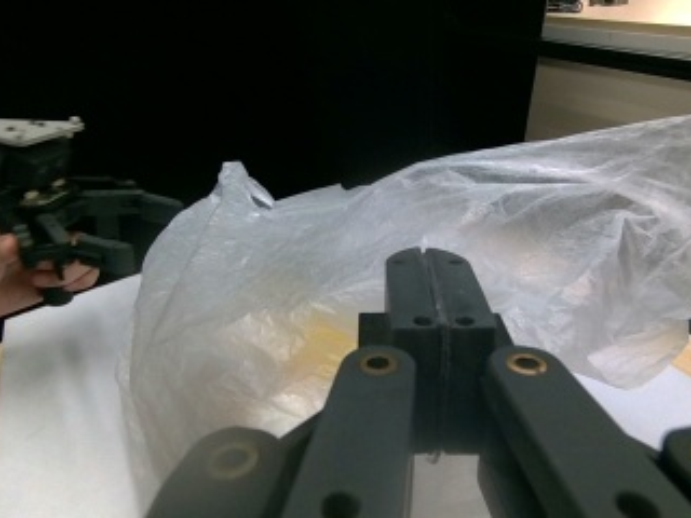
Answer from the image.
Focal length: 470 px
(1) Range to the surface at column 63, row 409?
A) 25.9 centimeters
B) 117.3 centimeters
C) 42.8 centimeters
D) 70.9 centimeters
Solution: C)
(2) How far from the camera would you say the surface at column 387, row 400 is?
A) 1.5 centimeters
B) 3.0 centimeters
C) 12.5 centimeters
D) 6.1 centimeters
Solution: D)
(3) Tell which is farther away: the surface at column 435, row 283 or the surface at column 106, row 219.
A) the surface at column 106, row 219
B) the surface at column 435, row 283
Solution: A)
